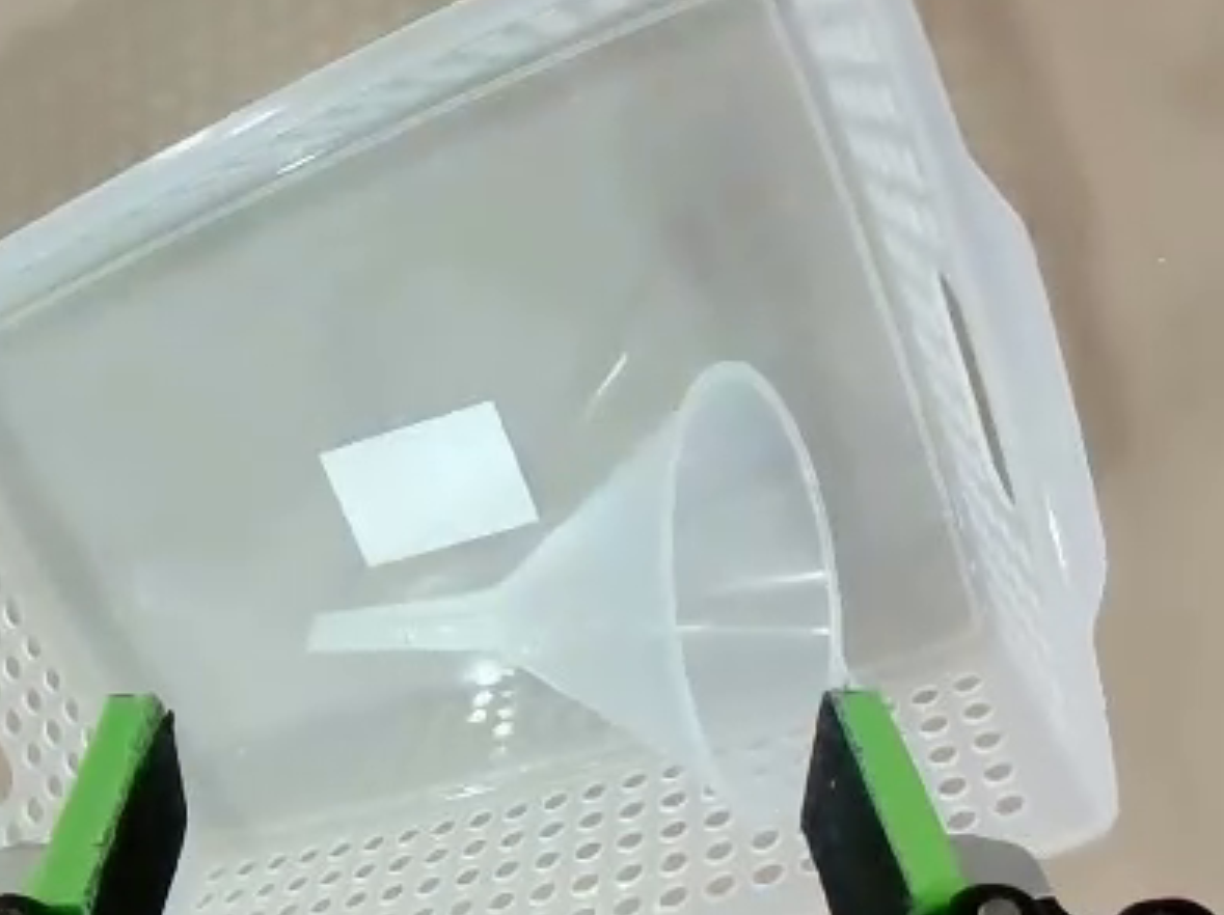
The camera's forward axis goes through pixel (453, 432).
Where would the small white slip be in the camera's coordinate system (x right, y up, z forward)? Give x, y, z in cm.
(-0.8, -1.5, 30.0)

